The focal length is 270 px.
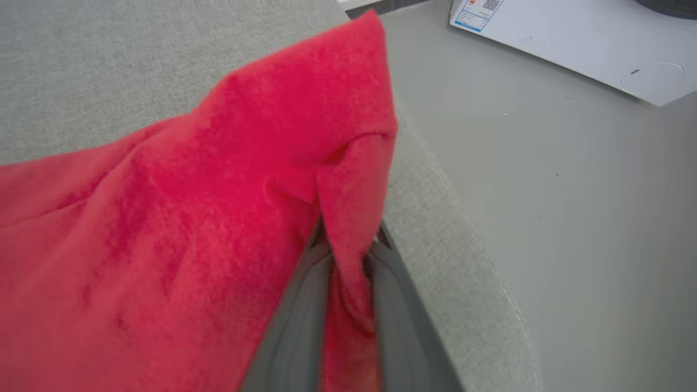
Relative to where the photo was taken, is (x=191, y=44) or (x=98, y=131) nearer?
(x=98, y=131)

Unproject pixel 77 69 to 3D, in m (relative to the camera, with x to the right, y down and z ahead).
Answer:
(-0.157, -0.071, 0.146)

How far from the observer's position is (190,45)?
0.540 feet

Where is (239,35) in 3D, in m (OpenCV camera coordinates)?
(-0.072, -0.104, 0.175)

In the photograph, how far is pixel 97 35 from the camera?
0.511ft

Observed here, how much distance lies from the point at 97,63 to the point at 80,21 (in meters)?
0.040

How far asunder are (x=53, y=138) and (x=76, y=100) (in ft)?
0.078

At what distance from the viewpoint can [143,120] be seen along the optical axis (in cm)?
14.3

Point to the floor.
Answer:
[544, 190]

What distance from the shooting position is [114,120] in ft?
0.462

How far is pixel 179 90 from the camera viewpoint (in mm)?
153

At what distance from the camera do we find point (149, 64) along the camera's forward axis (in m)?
0.155

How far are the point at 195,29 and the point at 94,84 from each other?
0.068 metres

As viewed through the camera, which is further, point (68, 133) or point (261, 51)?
point (261, 51)

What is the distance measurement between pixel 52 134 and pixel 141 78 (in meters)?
0.054

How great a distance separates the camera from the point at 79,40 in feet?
0.501

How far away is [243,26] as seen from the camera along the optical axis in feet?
0.585
